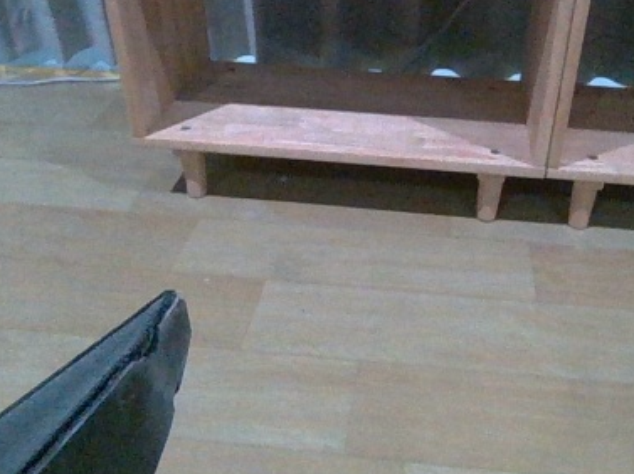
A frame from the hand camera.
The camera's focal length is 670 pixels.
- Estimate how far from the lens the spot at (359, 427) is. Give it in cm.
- 70.9 cm
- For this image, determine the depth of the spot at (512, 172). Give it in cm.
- 92.1 cm
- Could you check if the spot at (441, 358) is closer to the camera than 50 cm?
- No
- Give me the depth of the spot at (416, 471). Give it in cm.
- 66.6 cm
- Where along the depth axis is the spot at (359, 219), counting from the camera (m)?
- 1.001 m
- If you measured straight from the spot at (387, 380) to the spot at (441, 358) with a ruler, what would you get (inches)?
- 2.8 in
